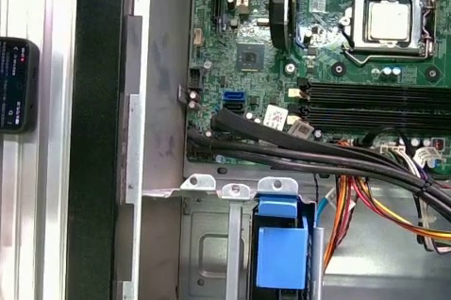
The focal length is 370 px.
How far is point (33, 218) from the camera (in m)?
0.324
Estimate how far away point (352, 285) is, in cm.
31.6
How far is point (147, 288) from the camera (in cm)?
23.1
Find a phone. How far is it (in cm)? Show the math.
Location: (4, 60)
Edge pixels: (3, 132), (5, 38)
Size in the image = √((5 - 3)² + (132 - 38)²) = 94 px
Actual size ≈ 7.9 cm
Distance = focal length × actual size / size in the image = 370 × 7.9 / 94 = 31.1 cm
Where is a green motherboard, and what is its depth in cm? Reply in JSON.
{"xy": [234, 56], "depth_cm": 30.0}
